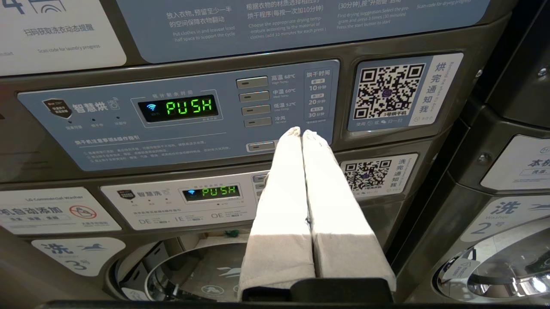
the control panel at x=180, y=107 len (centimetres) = 27.8
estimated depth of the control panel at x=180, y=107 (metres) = 0.261
